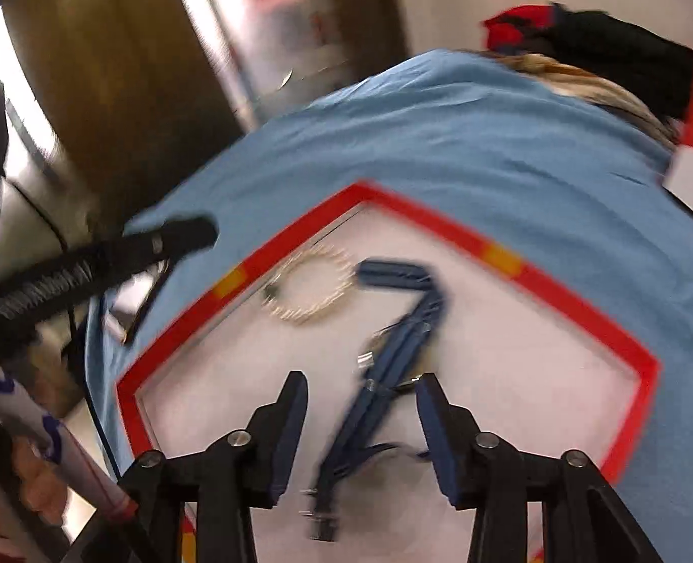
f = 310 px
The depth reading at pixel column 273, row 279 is 22 cm.
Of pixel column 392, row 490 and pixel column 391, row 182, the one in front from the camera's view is pixel column 392, row 490.
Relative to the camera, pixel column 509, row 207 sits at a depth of 22 cm.
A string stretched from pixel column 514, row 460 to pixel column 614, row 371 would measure 13 cm.
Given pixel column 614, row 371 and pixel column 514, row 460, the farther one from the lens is pixel column 614, row 371.
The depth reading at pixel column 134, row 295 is 26 cm.
